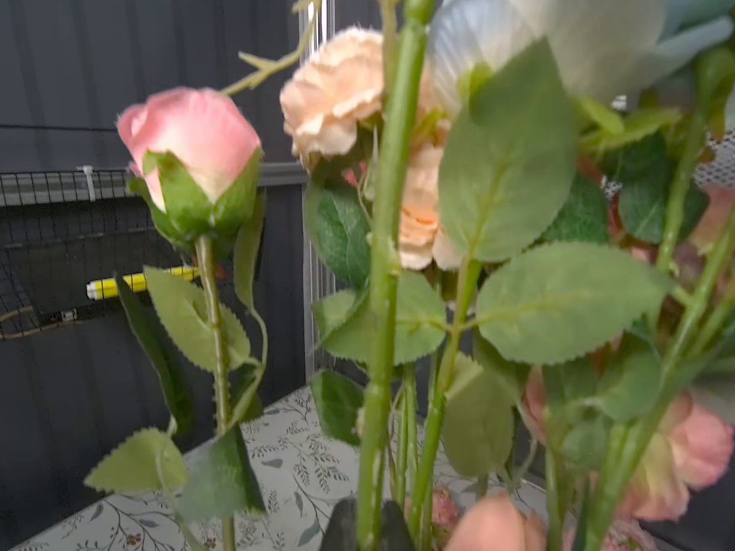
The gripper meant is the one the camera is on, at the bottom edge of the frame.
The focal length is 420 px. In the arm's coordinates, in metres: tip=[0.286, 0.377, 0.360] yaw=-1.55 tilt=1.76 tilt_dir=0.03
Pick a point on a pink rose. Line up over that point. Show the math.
Pink rose: pixel (186, 121)
Going straight down, the gripper lands at: (364, 524)
Offset right in the image ≈ -0.073 m
Offset up in the image ≈ 0.100 m
Image right, in the arm's axes = (cos(yaw), sin(yaw)) = (cos(-1.55), sin(-1.55)) = (0.021, -1.000)
Image up, in the arm's axes = (-sin(yaw), cos(yaw)) = (1.000, 0.021)
Move = offset right × image right + offset up × image up = -0.073 × (0.021, -1.000) + 0.100 × (1.000, 0.021) = (0.098, 0.075) m
Goal = tip + move = (0.286, 0.377) + (0.098, 0.075) = (0.384, 0.452) m
Distance to move = √(0.098² + 0.075²) = 0.123 m
Lined up to begin with (within 0.02 m)? 0.123 ≥ 0.02, so no
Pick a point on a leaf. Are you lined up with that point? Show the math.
Leaf: pixel (570, 292)
Going straight down, the gripper lands at: (364, 524)
Offset right in the image ≈ 0.060 m
Offset up in the image ≈ 0.039 m
Image right, in the arm's axes = (cos(yaw), sin(yaw)) = (cos(-1.55), sin(-1.55)) = (0.021, -1.000)
Image up, in the arm's axes = (-sin(yaw), cos(yaw)) = (1.000, 0.021)
Move = offset right × image right + offset up × image up = 0.060 × (0.021, -1.000) + 0.039 × (1.000, 0.021) = (0.040, -0.059) m
Goal = tip + move = (0.286, 0.377) + (0.040, -0.059) = (0.326, 0.318) m
Distance to move = √(0.040² + (-0.059)²) = 0.071 m
Lined up (within 0.02 m)? 0.071 ≥ 0.02, so no
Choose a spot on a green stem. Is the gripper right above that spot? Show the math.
Green stem: pixel (206, 263)
Going straight down, the gripper lands at: (364, 524)
Offset right in the image ≈ -0.064 m
Offset up in the image ≈ 0.087 m
Image right, in the arm's axes = (cos(yaw), sin(yaw)) = (cos(-1.55), sin(-1.55)) = (0.021, -1.000)
Image up, in the arm's axes = (-sin(yaw), cos(yaw)) = (1.000, 0.021)
Move = offset right × image right + offset up × image up = -0.064 × (0.021, -1.000) + 0.087 × (1.000, 0.021) = (0.086, 0.066) m
Goal = tip + move = (0.286, 0.377) + (0.086, 0.066) = (0.372, 0.443) m
Distance to move = √(0.086² + 0.066²) = 0.108 m
Lined up (within 0.02 m)? 0.108 ≥ 0.02, so no
